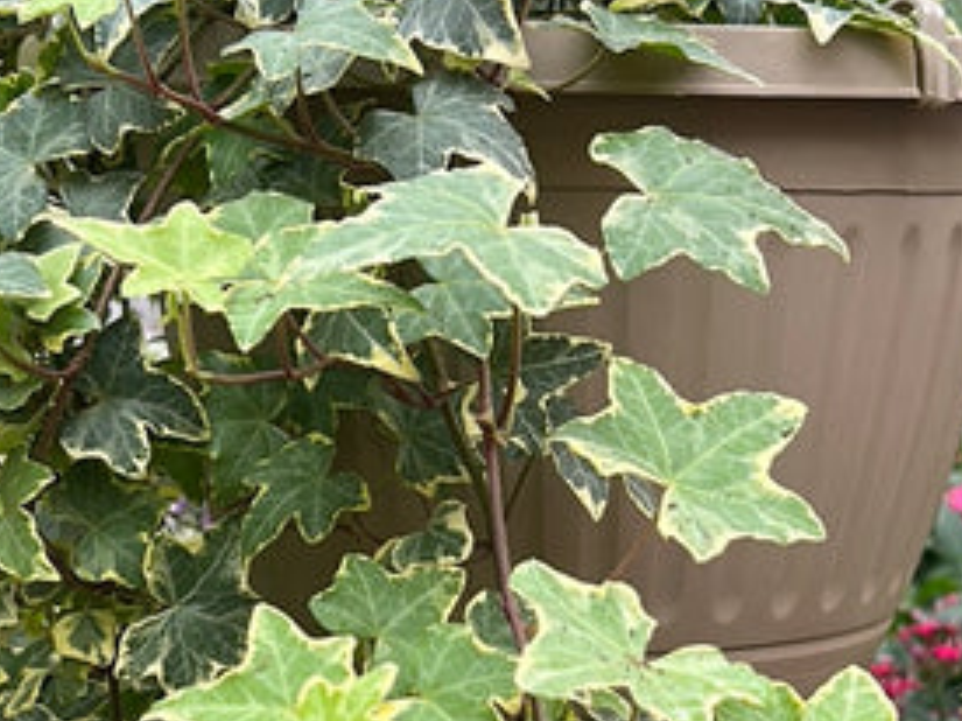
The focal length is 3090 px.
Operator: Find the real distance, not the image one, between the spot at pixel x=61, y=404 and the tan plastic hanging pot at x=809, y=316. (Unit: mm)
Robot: 235
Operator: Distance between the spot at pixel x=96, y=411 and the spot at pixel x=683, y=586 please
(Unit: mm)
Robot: 192
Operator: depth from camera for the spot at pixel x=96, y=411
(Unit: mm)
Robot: 941
